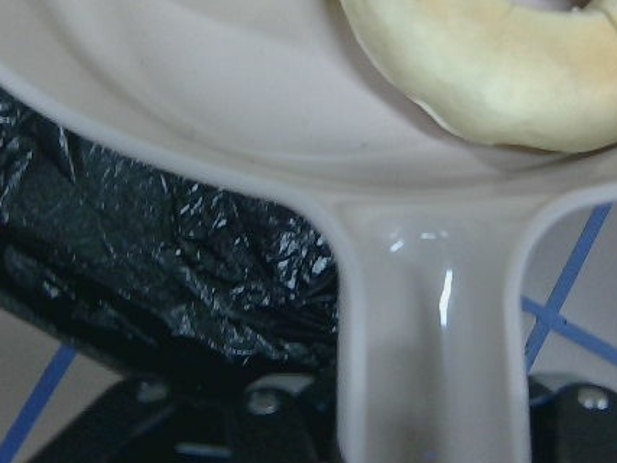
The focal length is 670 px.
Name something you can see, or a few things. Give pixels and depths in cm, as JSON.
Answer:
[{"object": "cream crescent slice", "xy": [505, 49], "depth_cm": 14.8}]

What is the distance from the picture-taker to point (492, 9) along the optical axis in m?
0.150

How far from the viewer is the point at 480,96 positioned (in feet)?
0.489

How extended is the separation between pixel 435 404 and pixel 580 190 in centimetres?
5.1

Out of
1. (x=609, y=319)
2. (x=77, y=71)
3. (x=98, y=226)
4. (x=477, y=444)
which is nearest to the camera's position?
(x=477, y=444)

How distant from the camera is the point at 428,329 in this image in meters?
0.114

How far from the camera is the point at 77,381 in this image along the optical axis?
378 mm

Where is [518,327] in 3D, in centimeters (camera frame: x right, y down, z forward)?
(3.6, 1.6, 11.2)

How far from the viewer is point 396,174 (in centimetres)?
16.3

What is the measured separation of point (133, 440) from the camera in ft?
0.323

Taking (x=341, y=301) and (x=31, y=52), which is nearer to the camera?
(x=341, y=301)

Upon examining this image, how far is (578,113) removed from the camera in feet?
0.482

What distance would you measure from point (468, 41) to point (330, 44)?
4.0cm

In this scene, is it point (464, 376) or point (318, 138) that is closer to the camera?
point (464, 376)

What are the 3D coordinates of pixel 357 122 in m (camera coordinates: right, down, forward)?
(0.013, -0.028, 0.171)

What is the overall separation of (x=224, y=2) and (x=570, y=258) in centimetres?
31.4

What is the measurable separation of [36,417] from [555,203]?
33.5 centimetres

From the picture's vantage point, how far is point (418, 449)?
10.8 centimetres
